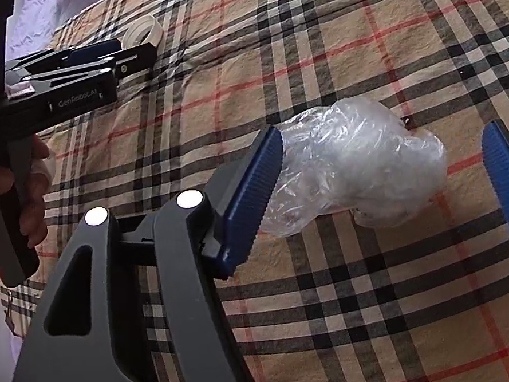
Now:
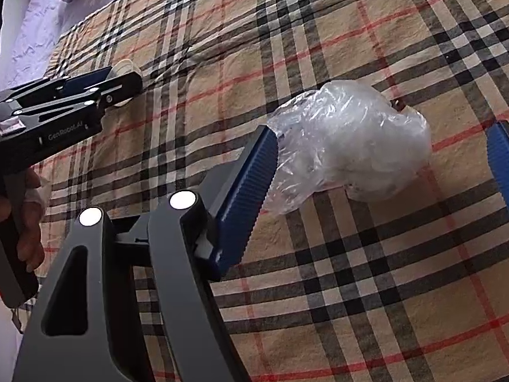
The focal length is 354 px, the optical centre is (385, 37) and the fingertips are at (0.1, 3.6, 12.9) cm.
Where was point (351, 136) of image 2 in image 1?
[365, 161]
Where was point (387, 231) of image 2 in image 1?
[395, 258]
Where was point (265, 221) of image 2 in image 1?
[265, 242]
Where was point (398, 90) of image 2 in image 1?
[408, 107]
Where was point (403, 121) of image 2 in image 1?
[420, 146]
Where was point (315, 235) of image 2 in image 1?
[318, 259]
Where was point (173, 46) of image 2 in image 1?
[169, 47]
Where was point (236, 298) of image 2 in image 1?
[235, 319]
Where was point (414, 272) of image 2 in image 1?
[422, 301]
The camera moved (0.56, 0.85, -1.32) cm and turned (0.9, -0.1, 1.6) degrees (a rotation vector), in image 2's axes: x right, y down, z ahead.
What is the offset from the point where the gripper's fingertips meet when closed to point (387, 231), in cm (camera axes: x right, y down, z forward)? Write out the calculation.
Match in image 1: (395, 258)
Lens distortion: too large to triangulate
Estimated depth ≈ 13.5 cm
Right of the camera ≈ 0.1 cm
Down from the camera ≈ 8.3 cm
Offset = (right, down, depth) − fingertips = (0.1, 8.3, 13.5) − (0.1, 3.6, 12.9) = (0.0, 4.7, 0.6) cm
Is that point where the fingertips would close? no
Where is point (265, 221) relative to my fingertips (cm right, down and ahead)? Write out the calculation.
Match in image 1: (265, 242)
Lens distortion: too large to triangulate
Estimated depth ≈ 14.6 cm
Right of the camera ≈ -5.7 cm
Down from the camera ≈ 8.8 cm
Offset = (right, down, depth) − fingertips = (-5.7, 8.8, 14.6) − (0.1, 3.6, 12.9) = (-5.8, 5.2, 1.7) cm
Is that point where the fingertips would close? no
